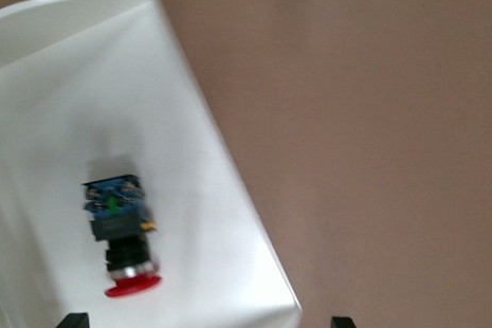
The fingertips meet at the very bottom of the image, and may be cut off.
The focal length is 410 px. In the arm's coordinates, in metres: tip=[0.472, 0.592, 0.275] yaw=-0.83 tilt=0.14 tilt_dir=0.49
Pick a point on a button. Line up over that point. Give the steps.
Button: pixel (122, 237)
Going straight down, the gripper lands at: (217, 261)
Offset right in the picture ≈ -0.068 m
Offset up in the picture ≈ 0.020 m
Picture right, in the arm's axes = (cos(yaw), sin(yaw)) = (cos(-0.83), sin(-0.83)) = (0.675, -0.738)
Picture up, in the arm's axes = (-sin(yaw), cos(yaw)) = (0.738, 0.675)
Move = offset right · picture right + offset up · picture up = -0.068 · (0.675, -0.738) + 0.020 · (0.738, 0.675) = (-0.031, 0.064) m
New position = tip + move = (0.472, 0.592) + (-0.031, 0.064) = (0.441, 0.656) m
Distance to move = √((-0.031)² + 0.064²) = 0.071 m
Lined up to begin with (within 0.02 m)? 0.071 ≥ 0.02, so no
